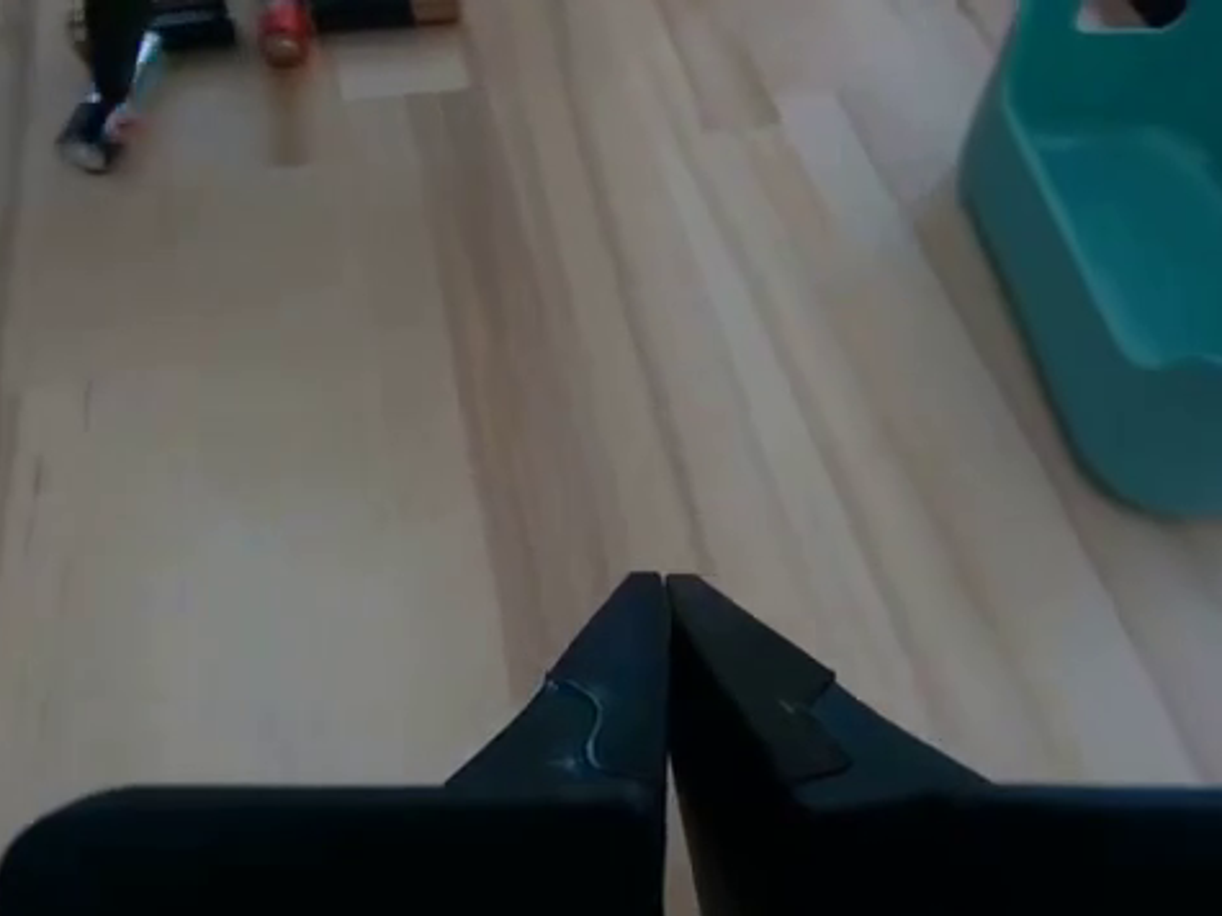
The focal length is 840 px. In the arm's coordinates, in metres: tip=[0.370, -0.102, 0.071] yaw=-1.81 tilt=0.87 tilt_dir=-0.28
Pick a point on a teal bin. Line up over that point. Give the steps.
Teal bin: pixel (1187, 284)
Where the gripper would land: (605, 734)
Offset right in the picture ~ 0.174 m
Offset up in the picture ~ 0.131 m
Picture right, in the arm's axes = (cos(yaw), sin(yaw)) = (cos(-1.81), sin(-1.81)) = (-0.237, -0.972)
Picture up, in the arm's axes = (-sin(yaw), cos(yaw)) = (0.972, -0.237)
Move = offset right * picture right + offset up * picture up = 0.174 * (-0.237, -0.972) + 0.131 * (0.972, -0.237) = (0.086, -0.200) m
Goal = tip + move = (0.370, -0.102) + (0.086, -0.200) = (0.456, -0.302) m
Length of the move = sqrt(0.086**2 + (-0.200)**2) = 0.218 m
Lined up already (within 0.02 m)? 0.218 >= 0.02, so no
